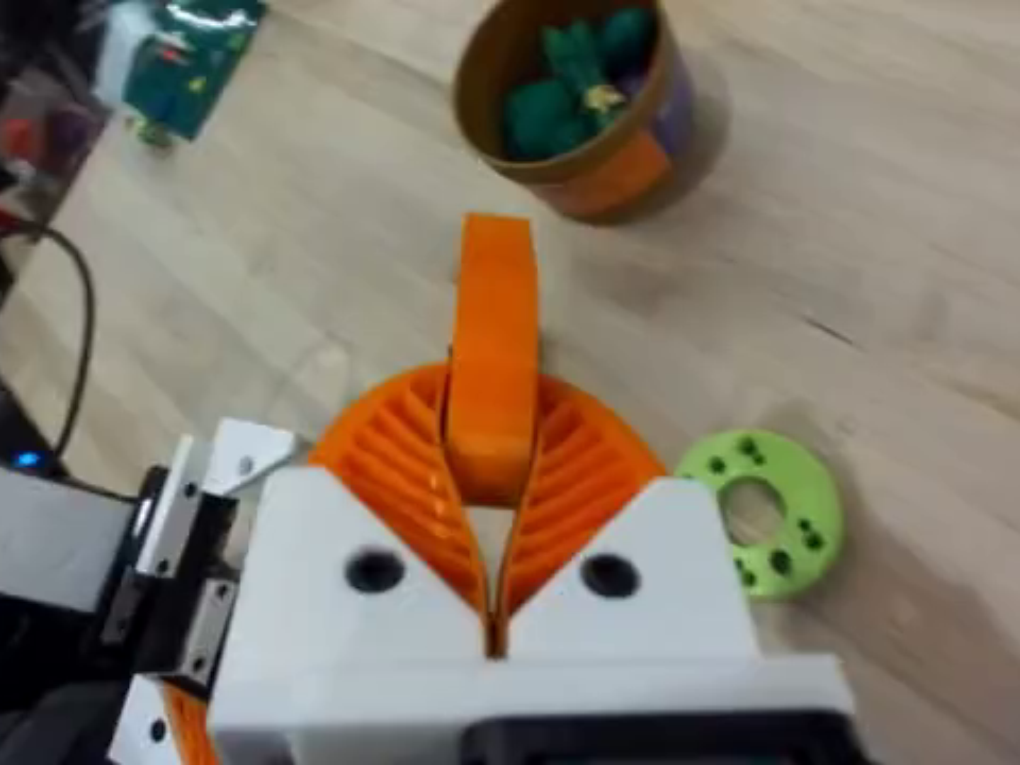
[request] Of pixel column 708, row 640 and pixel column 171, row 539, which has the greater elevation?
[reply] pixel column 708, row 640
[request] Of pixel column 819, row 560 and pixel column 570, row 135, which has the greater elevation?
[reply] pixel column 570, row 135
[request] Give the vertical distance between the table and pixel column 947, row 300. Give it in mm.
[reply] 0 millimetres
